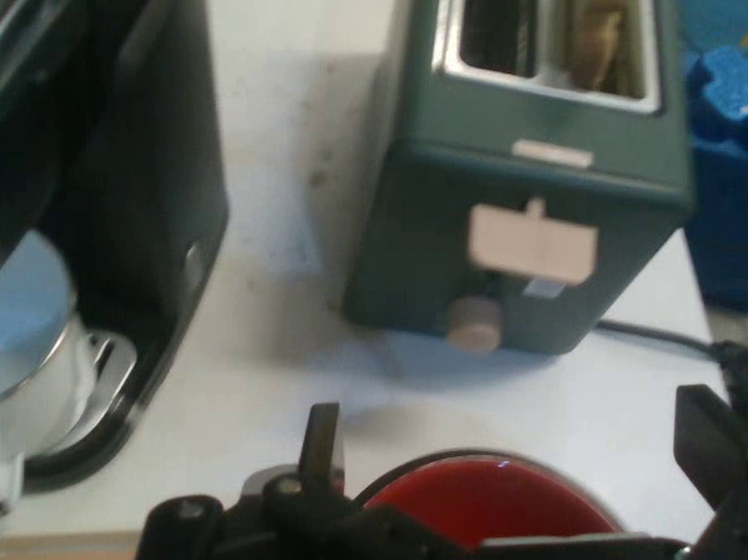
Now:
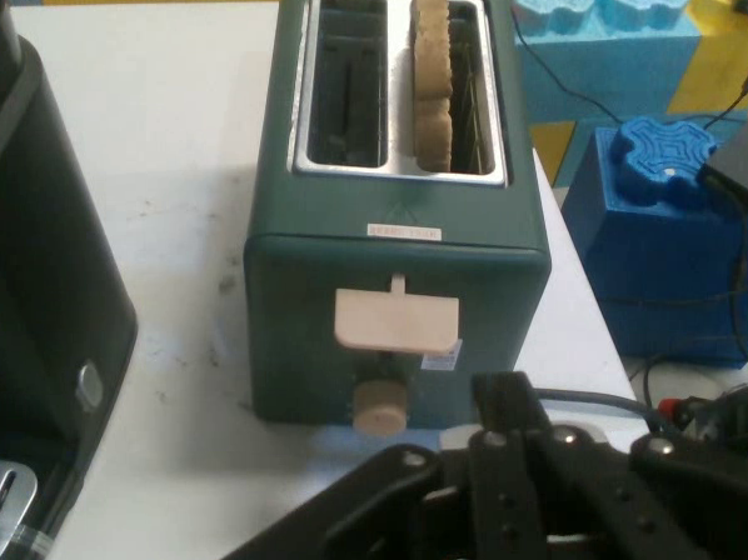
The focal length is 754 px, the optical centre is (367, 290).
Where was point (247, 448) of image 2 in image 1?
[332, 345]
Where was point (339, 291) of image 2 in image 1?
[477, 207]
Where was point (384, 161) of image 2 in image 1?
[534, 72]
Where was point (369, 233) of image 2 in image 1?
[518, 149]
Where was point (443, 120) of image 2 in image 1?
[604, 36]
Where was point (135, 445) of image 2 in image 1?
[225, 329]
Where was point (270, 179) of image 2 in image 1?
[417, 79]
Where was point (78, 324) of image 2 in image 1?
[189, 204]
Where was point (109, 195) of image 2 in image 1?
hidden
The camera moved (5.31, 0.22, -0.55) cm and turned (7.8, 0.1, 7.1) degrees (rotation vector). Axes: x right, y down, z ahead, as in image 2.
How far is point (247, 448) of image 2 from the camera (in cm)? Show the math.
In image 1: (332, 345)
Lens distortion: small
Corrected for the turn = (332, 345) rotated by (-7.8, -0.1, -7.1) degrees = (344, 454)
Shift in x = 344 - 247 = 97 px
Pixels from centre = 344 - 367 = -23 px
Depth = (focal length * move right - pixels from centre * move ahead) / shift = (754 * 5.31 - (-23) * (-0.55)) / 97 = (4003.74 - 12.65) / 97 = 3991.09 / 97 = 41.1 cm
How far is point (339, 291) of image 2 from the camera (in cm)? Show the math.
In image 1: (477, 207)
Lens distortion: small
Corrected for the turn = (477, 207) rotated by (-7.8, -0.1, -7.1) degrees = (470, 297)
Shift in x = 470 - 339 = 131 px
Pixels from centre = 470 - 367 = 103 px
Depth = (focal length * move right - pixels from centre * move ahead) / shift = (754 * 5.31 - 103 * (-0.55)) / 131 = (4003.74 - (-56.65)) / 131 = 4060.39 / 131 = 31.0 cm
